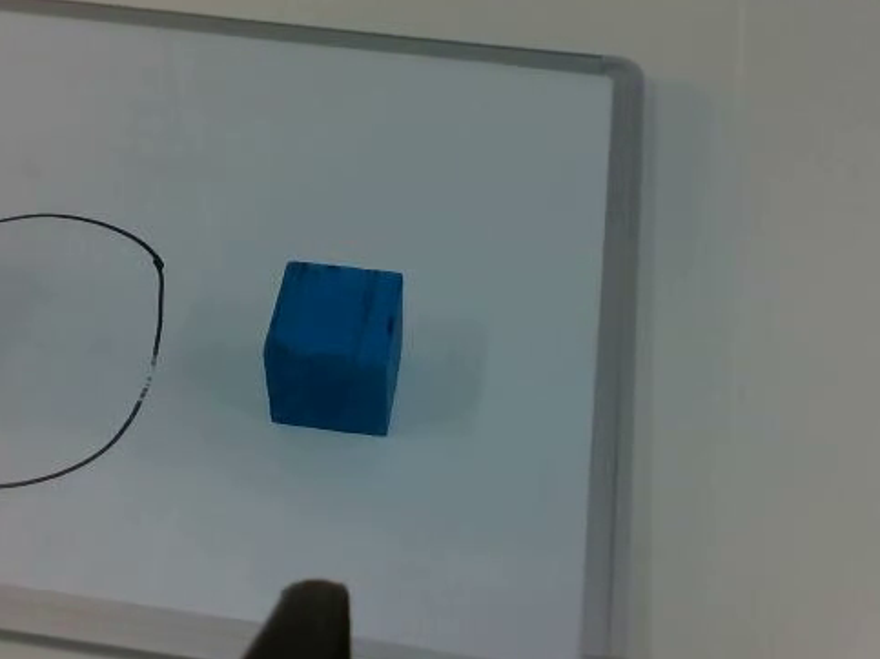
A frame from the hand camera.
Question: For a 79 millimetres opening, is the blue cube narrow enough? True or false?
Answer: True

